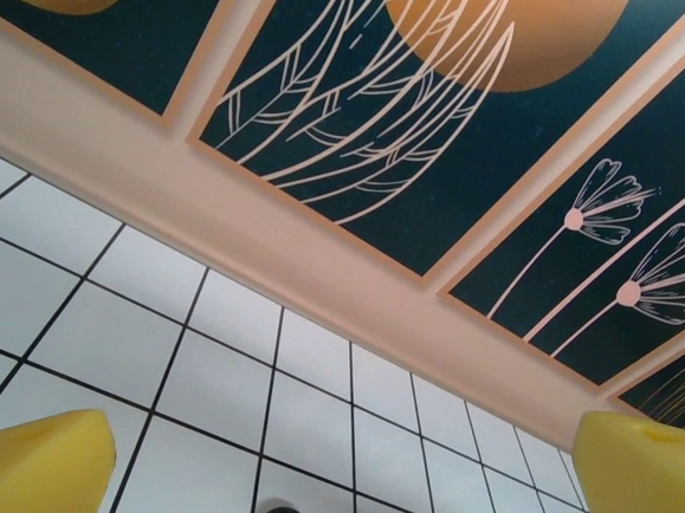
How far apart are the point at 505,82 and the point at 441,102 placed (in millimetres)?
63

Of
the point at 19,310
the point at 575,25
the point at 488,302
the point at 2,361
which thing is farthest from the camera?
the point at 488,302

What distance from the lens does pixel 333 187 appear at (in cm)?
52.1

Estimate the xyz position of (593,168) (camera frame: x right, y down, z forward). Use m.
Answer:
(0.272, -0.095, 0.508)

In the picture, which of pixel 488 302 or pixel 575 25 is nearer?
pixel 575 25

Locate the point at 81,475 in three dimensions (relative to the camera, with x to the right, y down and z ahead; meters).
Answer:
(-0.046, 0.038, 0.080)

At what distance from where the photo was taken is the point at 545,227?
0.549 m

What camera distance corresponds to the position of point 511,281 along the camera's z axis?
593 mm

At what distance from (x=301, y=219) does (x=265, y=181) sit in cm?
6.0

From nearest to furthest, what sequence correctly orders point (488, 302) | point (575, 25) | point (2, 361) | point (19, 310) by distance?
point (2, 361) → point (19, 310) → point (575, 25) → point (488, 302)

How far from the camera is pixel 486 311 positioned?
0.618 m

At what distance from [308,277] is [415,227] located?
0.482 ft

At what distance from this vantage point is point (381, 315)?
2.038 feet

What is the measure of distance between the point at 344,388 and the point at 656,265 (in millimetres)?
413

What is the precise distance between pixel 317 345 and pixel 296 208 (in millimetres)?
162

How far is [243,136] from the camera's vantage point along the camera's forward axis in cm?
48.9

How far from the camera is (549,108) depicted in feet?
1.552

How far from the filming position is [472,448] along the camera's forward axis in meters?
0.591

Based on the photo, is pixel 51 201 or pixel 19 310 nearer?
pixel 19 310

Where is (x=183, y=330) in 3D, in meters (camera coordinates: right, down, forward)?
(-0.152, 0.071, 0.445)

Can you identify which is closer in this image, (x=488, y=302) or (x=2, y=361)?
(x=2, y=361)

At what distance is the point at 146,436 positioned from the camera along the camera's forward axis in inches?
13.75

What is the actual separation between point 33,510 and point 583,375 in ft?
2.458
